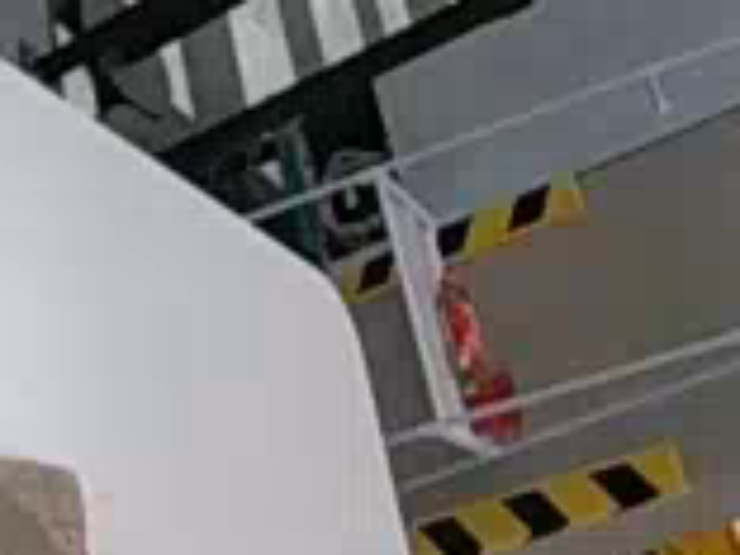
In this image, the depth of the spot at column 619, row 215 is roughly 2168 millimeters.
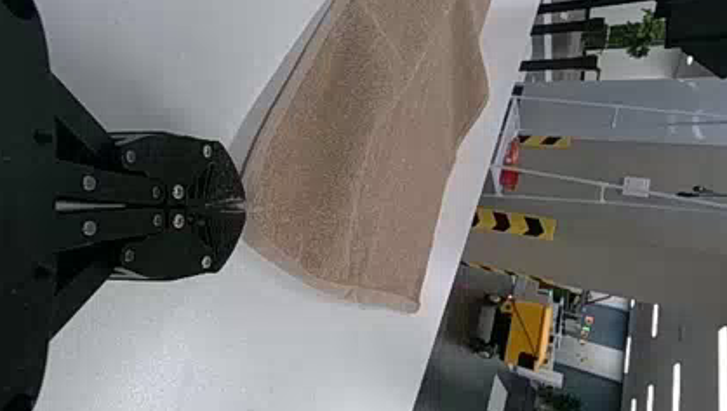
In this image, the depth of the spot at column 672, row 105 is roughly 2265 millimeters.
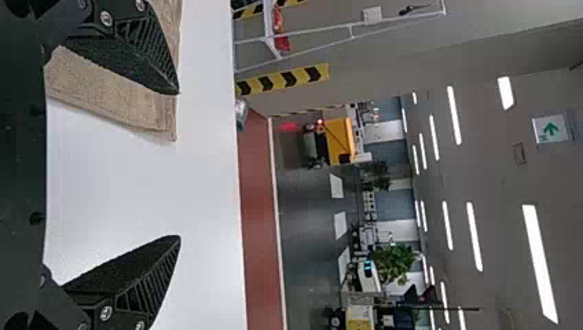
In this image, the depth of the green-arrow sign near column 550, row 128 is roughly 2523 millimeters.
